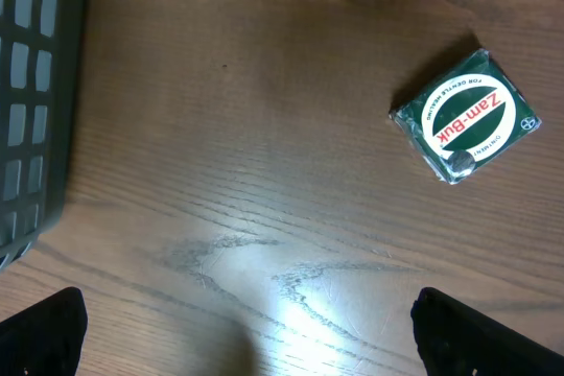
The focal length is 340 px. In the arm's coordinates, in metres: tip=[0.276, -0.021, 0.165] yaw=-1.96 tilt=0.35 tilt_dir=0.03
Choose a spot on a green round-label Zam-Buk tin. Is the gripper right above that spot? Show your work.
Green round-label Zam-Buk tin: pixel (469, 116)
Where the gripper would land: (277, 200)
Error right in the image ≈ 0.123 m
Error up in the image ≈ 0.064 m
Image right, in the arm's axes = (cos(yaw), sin(yaw)) = (cos(-1.96), sin(-1.96)) = (-0.379, -0.925)
Image up, in the arm's axes = (-sin(yaw), cos(yaw)) = (0.925, -0.379)
Move = error right × image right + error up × image up = 0.123 × (-0.379, -0.925) + 0.064 × (0.925, -0.379) = (0.013, -0.138) m
New position = tip + move = (0.276, -0.021) + (0.013, -0.138) = (0.289, -0.159) m
Distance to move = √(0.013² + (-0.138)²) = 0.139 m
Lined up (within 0.02 m)? 0.139 ≥ 0.02, so no
